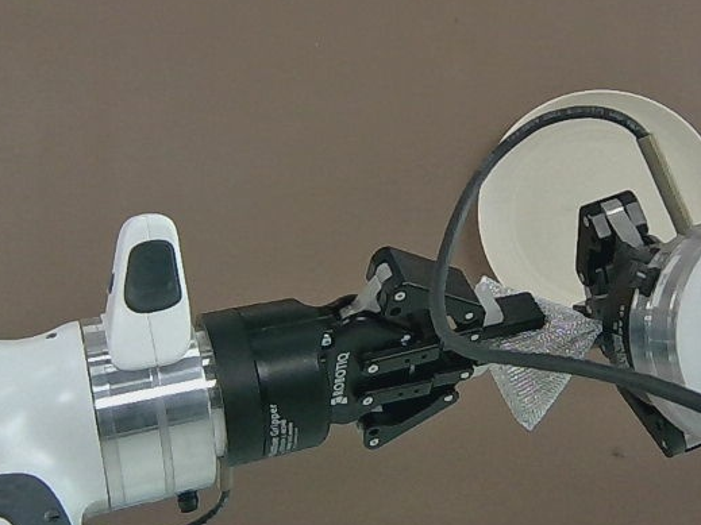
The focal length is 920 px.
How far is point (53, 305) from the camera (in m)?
0.844
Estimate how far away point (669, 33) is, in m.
0.880
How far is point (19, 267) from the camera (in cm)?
84.7
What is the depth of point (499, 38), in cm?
88.0
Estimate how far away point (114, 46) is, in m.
0.880
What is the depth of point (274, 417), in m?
0.422
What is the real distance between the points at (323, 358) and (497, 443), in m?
0.443
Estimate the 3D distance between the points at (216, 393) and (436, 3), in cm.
56.5
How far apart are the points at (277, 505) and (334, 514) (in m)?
0.052
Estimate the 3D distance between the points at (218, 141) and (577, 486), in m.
0.460
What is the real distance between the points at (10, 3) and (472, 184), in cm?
47.3
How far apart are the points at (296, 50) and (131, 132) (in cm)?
17.4
